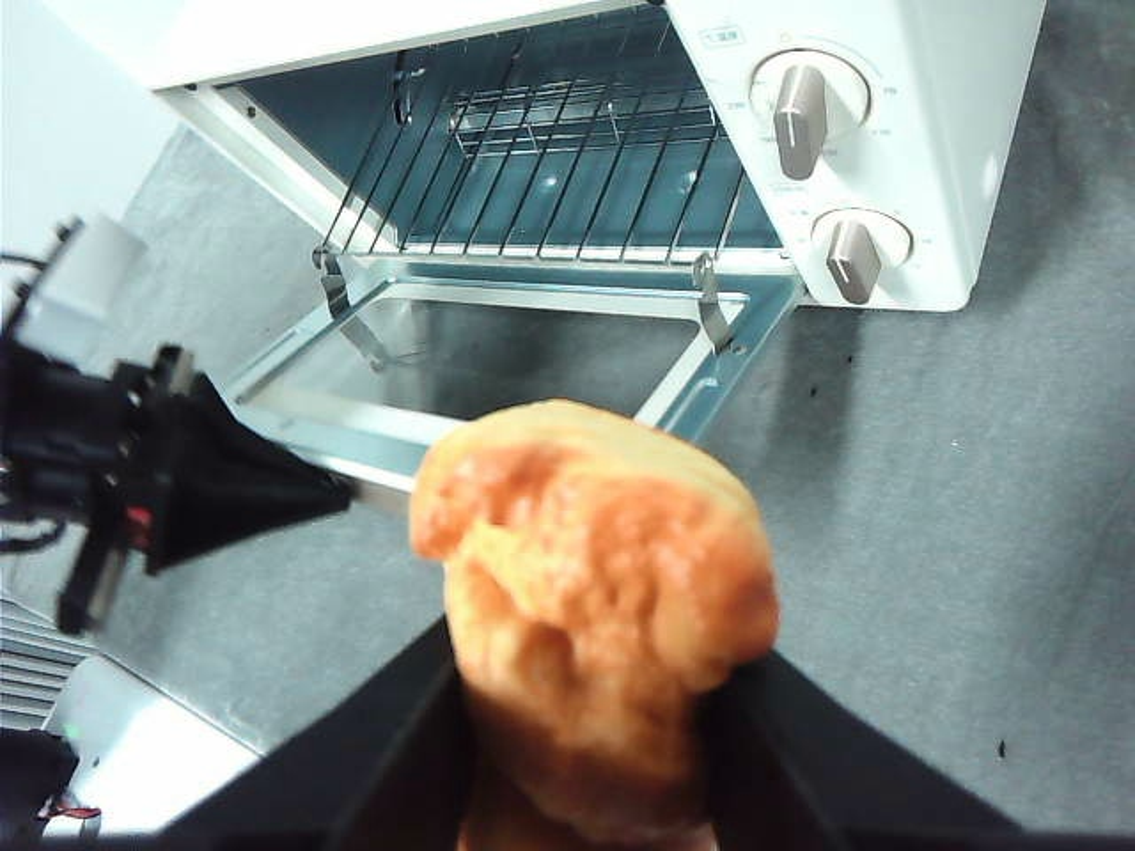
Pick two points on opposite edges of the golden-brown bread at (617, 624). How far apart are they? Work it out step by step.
Physical size ≈ 3.7 cm
Endpoints: (449, 624), (777, 624)
Size in the image = 777 − 449 = 328 px
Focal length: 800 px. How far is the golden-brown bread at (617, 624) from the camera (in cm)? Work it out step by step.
Depth = focal length × physical size / size in the image = 800 × 3.7 / 328 = 9.0 cm
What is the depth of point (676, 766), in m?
0.09
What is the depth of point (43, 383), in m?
0.32
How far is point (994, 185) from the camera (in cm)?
32.4
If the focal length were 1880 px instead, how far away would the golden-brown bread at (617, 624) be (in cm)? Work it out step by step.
Depth = focal length × physical size / size in the image = 1880 × 3.7 / 328 = 21.2 cm
